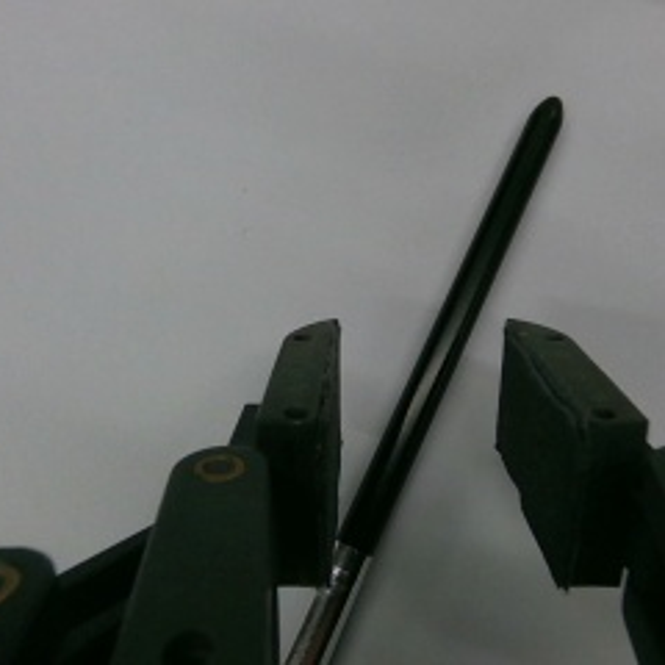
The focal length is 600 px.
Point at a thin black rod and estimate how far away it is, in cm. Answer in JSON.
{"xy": [386, 477], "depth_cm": 11.2}
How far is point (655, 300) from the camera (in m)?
0.120
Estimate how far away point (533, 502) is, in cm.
8.3
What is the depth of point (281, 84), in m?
0.136
